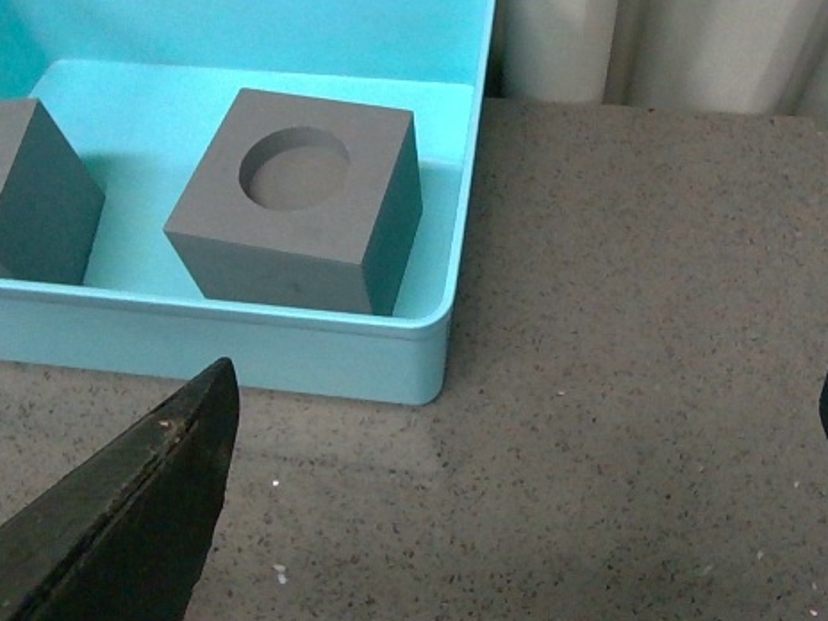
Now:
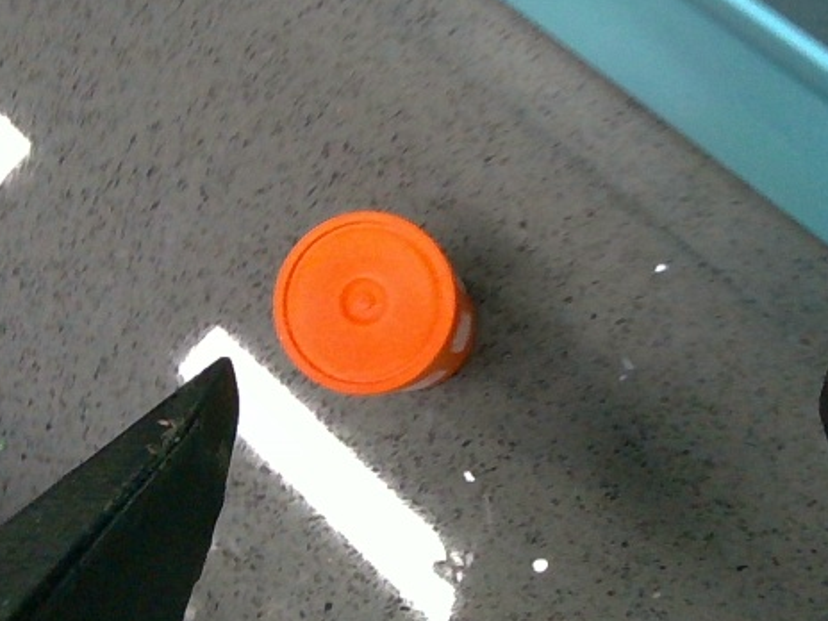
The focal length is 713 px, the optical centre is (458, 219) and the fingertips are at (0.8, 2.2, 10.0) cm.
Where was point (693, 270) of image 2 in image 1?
[296, 471]
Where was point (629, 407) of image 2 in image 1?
[294, 600]
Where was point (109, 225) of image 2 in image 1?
out of view
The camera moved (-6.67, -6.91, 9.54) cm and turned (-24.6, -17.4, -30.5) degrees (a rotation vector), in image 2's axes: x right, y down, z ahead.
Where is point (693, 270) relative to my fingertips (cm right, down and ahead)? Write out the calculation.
Same point in image 1: (296, 471)
Lens distortion: small
Without the rotation = (296, 471) rotated by (24.6, 17.4, 30.5) degrees = (491, 111)
Disparity in x = 491 - 693 = -202 px
Pixels from centre = 491 - 458 = 33 px
Depth = (focal length · move right - pixels from centre · move ahead) / disparity = (713 · (-6.67) - 33 · 9.54) / (-202) = (-4755.71 - 314.82) / (-202) = -5070.53 / (-202) = 25.1 cm
Right of the camera = (x - centre x) · depth / focal length = (693 - 458) · 25.1 / 713 = 8.3 cm
Down from the camera = (y - centre y) · depth / focal length = (270 - 219) · 25.1 / 713 = 1.8 cm
From the fingertips = (right, down, depth) - fingertips = (8.3, 1.8, 25.1) - (0.8, 2.2, 10.0) = (7.5, -0.4, 15.1) cm
Between the fingers? no
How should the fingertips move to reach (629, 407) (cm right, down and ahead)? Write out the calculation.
Same point in image 1: (294, 600)
Lens distortion: small
Without the rotation = (294, 600) rotated by (24.6, 17.4, 30.5) degrees = (440, 204)
Disparity in y = 204 - 407 = -203 px
Pixels from centre = 204 - 219 = -15 px
Depth = (focal length · move down - pixels from centre · move ahead) / disparity = (713 · (-6.91) - (-15) · 9.54) / (-203) = (-4926.83 - (-143.1)) / (-203) = -4783.73 / (-203) = 23.6 cm
Right of the camera = (x - centre x) · depth / focal length = (629 - 458) · 23.6 / 713 = 5.7 cm
Down from the camera = (y - centre y) · depth / focal length = (407 - 219) · 23.6 / 713 = 6.2 cm
From the fingertips = (right, down, depth) - fingertips = (5.7, 6.2, 23.6) - (0.8, 2.2, 10.0) = (4.9, 4.0, 13.6) cm
Between the fingers? no
